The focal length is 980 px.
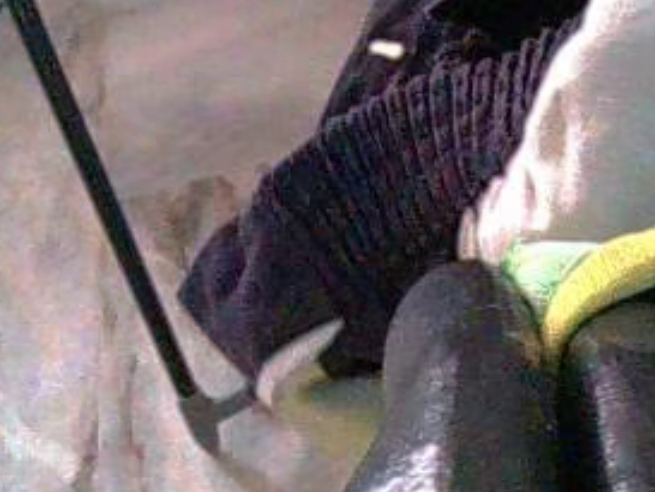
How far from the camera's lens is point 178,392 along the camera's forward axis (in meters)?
0.81

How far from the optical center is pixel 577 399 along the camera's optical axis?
0.07 meters

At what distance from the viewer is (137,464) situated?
2.769ft

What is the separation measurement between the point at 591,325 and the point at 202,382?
32.49 inches

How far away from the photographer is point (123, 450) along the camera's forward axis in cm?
85.4

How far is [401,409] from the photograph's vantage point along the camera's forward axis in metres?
0.07

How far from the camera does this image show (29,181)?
1041mm

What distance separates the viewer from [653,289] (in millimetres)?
80

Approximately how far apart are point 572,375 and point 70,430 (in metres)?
0.84

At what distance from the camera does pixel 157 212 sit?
1.01m

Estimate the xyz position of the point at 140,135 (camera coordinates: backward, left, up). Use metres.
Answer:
(-1.079, 0.194, 0.118)

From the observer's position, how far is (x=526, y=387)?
65 millimetres

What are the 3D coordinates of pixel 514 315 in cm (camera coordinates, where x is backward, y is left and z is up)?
(-7.4, -1.4, -0.5)

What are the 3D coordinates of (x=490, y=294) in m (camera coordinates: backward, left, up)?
(-0.076, -0.013, -0.004)
